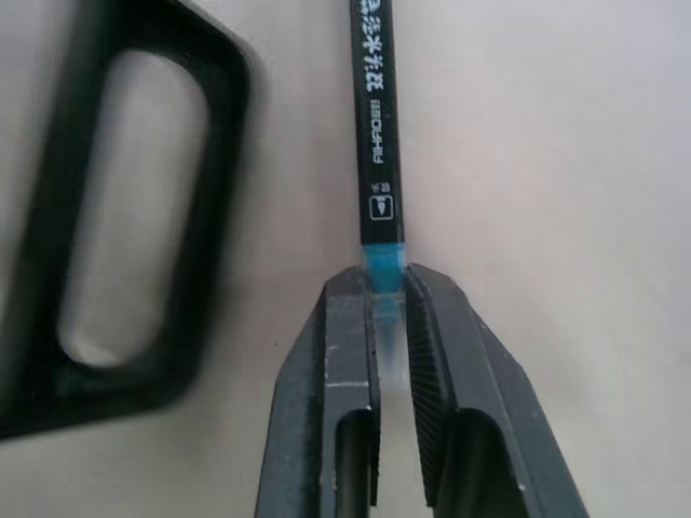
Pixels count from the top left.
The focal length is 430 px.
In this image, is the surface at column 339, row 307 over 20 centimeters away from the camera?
No

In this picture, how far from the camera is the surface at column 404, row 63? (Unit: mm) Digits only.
107

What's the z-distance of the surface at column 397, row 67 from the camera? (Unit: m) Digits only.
0.107

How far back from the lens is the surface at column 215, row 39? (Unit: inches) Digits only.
3.8

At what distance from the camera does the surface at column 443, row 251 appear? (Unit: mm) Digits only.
107

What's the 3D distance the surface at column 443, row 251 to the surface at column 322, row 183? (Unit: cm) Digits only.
3.5

